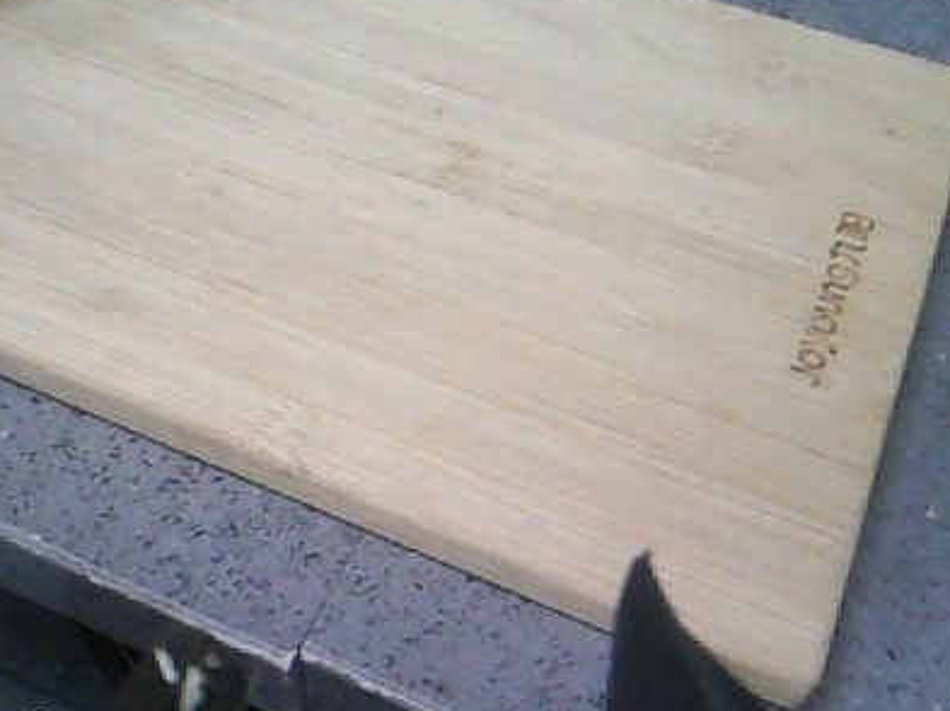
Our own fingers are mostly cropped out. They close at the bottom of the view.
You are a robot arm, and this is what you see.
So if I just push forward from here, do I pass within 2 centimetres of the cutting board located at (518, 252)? no
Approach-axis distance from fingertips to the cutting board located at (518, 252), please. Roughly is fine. 0.24 metres
